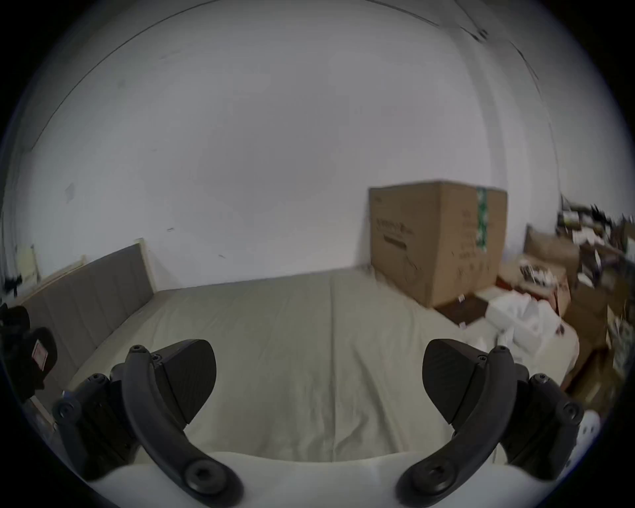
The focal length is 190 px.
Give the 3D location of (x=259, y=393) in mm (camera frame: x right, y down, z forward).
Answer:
(-142, 339, 364)

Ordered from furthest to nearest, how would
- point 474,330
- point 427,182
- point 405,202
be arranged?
point 405,202
point 427,182
point 474,330

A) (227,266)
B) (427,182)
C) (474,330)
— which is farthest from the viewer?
(227,266)

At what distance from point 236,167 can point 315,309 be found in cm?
85.7

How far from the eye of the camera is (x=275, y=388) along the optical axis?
380mm

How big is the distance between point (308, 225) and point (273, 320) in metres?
0.595

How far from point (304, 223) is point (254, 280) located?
0.458m

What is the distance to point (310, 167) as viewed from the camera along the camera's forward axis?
994 mm

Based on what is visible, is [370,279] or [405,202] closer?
[405,202]

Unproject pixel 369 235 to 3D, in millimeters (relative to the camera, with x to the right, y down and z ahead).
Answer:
(331, -119, 1160)

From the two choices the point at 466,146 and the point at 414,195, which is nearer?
the point at 414,195

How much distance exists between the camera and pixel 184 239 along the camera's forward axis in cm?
96.9

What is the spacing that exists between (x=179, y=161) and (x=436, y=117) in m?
1.808

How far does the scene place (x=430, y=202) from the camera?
1.869 feet

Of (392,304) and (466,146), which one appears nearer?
(392,304)

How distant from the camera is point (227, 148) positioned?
2.900 feet

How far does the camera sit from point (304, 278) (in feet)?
3.411

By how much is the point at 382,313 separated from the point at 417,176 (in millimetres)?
990

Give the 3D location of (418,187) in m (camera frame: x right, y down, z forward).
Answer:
(0.383, -0.253, 0.615)

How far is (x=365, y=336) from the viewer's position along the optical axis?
52.7 cm

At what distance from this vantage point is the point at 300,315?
2.265 feet

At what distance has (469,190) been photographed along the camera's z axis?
1.735 feet

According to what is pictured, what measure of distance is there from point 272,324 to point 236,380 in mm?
267
